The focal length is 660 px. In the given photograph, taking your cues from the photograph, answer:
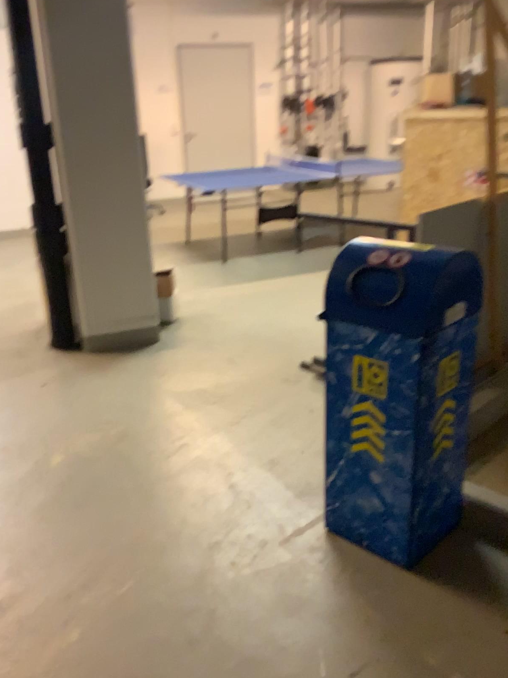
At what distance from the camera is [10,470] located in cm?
304

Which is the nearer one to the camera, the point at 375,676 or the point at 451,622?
the point at 375,676

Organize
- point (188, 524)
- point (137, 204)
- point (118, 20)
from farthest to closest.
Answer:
point (137, 204)
point (118, 20)
point (188, 524)

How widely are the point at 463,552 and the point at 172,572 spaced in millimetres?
1047

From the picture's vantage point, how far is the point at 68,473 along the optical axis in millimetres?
2993

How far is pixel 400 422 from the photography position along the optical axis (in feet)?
6.96

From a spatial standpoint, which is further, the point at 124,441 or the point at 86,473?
the point at 124,441

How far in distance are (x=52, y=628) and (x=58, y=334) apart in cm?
259

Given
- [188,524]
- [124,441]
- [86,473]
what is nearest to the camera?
[188,524]

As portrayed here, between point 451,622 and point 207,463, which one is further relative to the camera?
point 207,463

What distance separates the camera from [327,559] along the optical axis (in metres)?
2.36

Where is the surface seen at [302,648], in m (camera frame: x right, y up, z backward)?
(0.15, -0.93, -1.98)

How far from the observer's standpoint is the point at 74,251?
4.12m

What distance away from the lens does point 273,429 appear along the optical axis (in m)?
3.32

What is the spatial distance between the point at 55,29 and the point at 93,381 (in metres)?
2.01

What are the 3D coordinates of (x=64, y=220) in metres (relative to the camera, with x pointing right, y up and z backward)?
(-1.16, 0.73, -4.07)

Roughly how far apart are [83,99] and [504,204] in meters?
2.54

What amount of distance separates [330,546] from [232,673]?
66 cm

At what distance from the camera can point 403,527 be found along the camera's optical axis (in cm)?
223

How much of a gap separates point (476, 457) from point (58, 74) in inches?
120

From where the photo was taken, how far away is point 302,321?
16.2 feet

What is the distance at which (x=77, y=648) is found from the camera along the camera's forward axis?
2010 millimetres

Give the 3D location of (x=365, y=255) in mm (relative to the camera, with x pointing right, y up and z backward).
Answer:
(363, 273, -2157)
